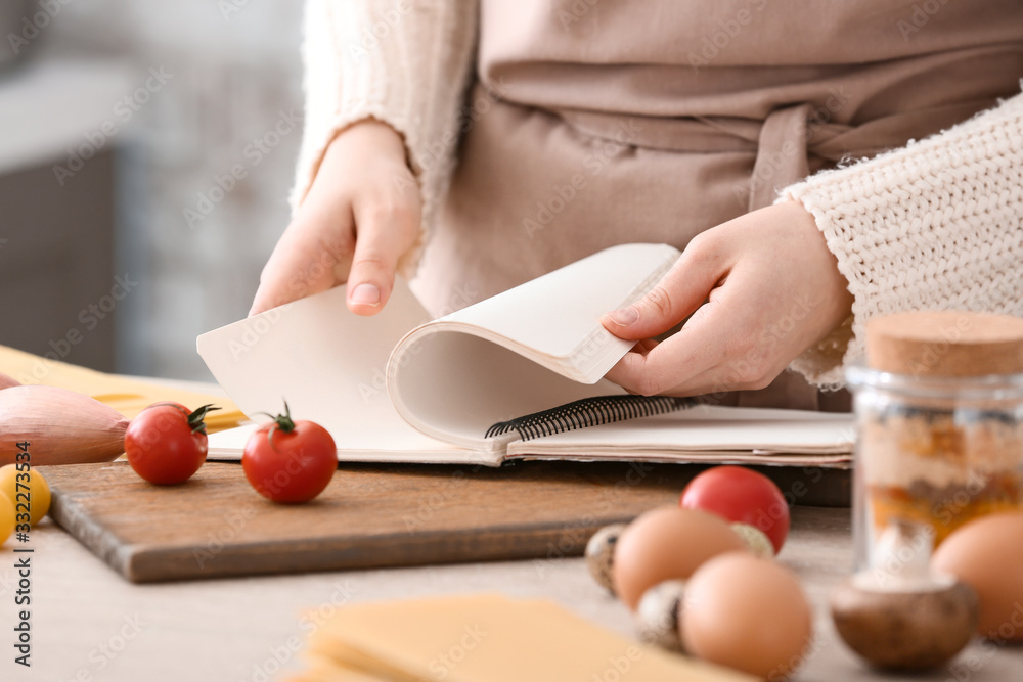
<question>Guess the length of the red cherry tomato at (741, 500). [m] Use a full sentence.</question>
<answer>At full length, the red cherry tomato at (741, 500) measures close to 0.049 m.</answer>
<question>Next, the distance between the open cookbook at (494, 381) and the red cherry tomato at (741, 500). [m] Use a full sentence.</question>
<answer>The distance of the open cookbook at (494, 381) from the red cherry tomato at (741, 500) is about 0.281 m.</answer>
<question>Longest dimension, the brown egg at (667, 548) vs the wooden cutting board at (364, 517): which is greater? Use a full sentence.</question>
<answer>Going by longest dimension, the larger of the brown egg at (667, 548) and the wooden cutting board at (364, 517) is the wooden cutting board.</answer>
<question>The open cookbook at (494, 381) length (m)? Use a full sentence.</question>
<answer>The physical length of the open cookbook at (494, 381) comes to roughly 0.386 m.</answer>
